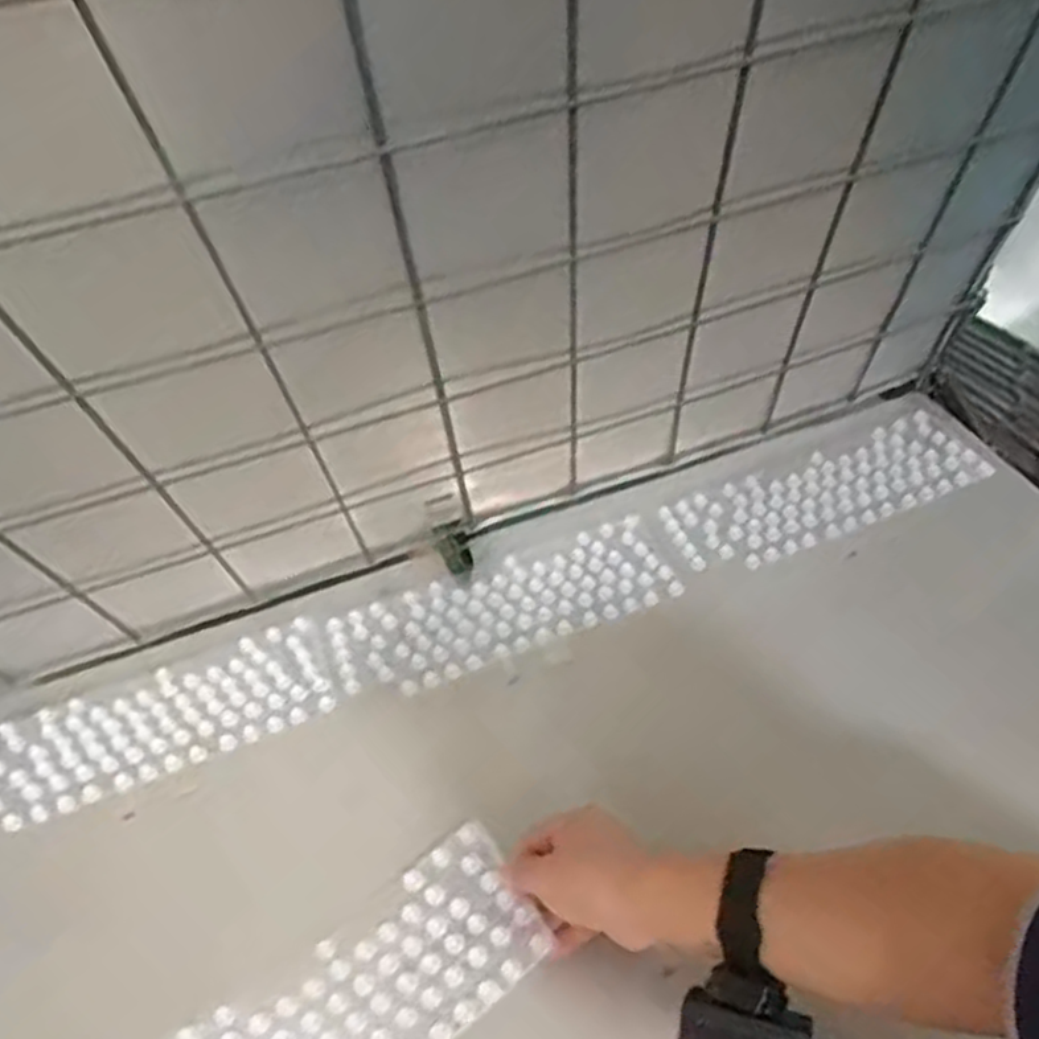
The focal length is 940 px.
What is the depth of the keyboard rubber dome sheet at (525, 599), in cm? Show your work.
Edge pixels: (331, 668), (667, 554)
True size ≈ 31.7 cm
Size in the image = √((667 - 331)² + (668 - 554)²) = 355 px
Depth = focal length × true size / size in the image = 940 × 31.7 / 355 = 83.9 cm
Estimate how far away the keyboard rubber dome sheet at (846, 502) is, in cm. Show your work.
Edge pixels: (672, 554), (972, 441)
True size ≈ 30.8 cm
Size in the image = √((972 - 672)² + (554 - 441)²) = 321 px
Depth = focal length × true size / size in the image = 940 × 30.8 / 321 = 90.2 cm
